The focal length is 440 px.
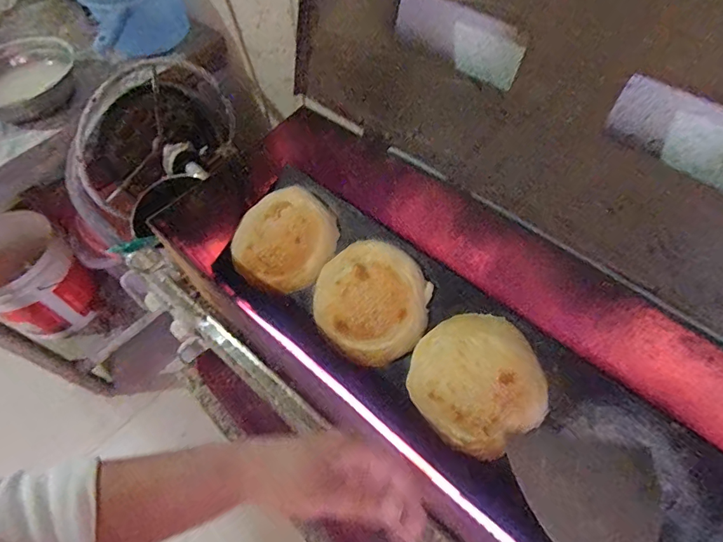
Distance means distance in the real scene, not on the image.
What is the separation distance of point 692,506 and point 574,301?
23.0 cm

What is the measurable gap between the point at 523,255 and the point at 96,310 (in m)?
1.135

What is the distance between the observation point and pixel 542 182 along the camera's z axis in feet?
1.659

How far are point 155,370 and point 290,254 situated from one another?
95.8 cm

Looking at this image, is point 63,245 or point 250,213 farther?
point 63,245

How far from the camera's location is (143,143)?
2.756ft

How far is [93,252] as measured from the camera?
1091mm

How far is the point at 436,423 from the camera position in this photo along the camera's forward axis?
0.476 metres

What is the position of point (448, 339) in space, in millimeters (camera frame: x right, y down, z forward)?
(94, 75, 481)

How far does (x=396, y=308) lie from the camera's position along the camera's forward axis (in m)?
0.507

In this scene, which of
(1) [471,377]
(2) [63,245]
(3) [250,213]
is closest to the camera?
(1) [471,377]

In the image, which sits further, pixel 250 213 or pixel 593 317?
pixel 250 213

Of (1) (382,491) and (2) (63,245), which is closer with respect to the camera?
(1) (382,491)

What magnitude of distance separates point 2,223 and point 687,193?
1364 mm

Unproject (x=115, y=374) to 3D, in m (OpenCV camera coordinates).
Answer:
(-0.705, 0.297, 1.272)

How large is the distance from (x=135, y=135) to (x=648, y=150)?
810mm

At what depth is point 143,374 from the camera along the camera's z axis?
1309 millimetres

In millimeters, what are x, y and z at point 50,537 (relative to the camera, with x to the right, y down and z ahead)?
(-203, 174, 289)

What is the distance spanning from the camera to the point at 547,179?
502mm

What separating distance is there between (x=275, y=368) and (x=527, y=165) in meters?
0.430

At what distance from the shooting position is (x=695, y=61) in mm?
390

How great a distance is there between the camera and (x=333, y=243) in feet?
1.893

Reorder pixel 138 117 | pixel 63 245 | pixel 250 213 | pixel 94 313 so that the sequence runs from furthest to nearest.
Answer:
pixel 94 313
pixel 63 245
pixel 138 117
pixel 250 213
